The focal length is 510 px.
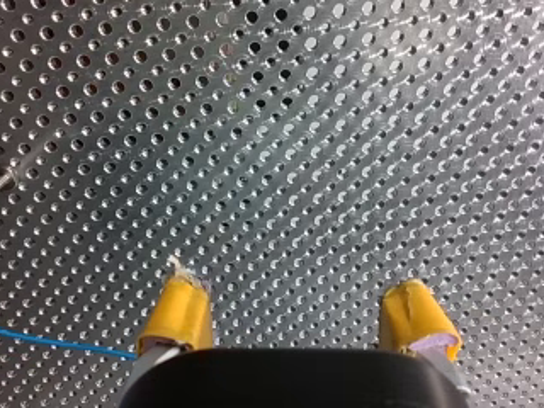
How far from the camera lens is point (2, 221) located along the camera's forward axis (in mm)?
427

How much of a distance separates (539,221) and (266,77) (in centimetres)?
25.9

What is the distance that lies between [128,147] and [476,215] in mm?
288

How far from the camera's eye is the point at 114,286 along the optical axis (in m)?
0.45

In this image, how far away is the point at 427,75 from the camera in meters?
0.37

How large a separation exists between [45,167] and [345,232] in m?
0.24

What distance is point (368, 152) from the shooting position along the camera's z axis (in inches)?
15.67

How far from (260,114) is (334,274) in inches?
6.18

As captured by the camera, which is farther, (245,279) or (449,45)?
(245,279)

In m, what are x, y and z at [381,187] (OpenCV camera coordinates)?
(0.089, -0.013, 0.411)

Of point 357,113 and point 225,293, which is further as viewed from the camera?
point 225,293

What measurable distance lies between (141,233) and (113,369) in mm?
155

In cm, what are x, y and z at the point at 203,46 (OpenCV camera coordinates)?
(-4.8, -11.0, 36.3)

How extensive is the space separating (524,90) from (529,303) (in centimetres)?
20.2

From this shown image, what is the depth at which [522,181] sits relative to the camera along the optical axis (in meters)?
0.41

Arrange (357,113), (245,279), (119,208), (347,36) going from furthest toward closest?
(245,279), (119,208), (357,113), (347,36)

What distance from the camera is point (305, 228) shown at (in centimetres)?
42.8

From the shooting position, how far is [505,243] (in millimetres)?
435

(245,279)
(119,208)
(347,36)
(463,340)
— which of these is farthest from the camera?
(463,340)

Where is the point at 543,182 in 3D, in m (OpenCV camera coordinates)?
(0.221, -0.017, 0.413)

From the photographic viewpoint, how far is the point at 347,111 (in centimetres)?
38.3

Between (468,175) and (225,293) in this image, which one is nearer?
(468,175)

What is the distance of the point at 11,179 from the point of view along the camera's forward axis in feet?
1.32
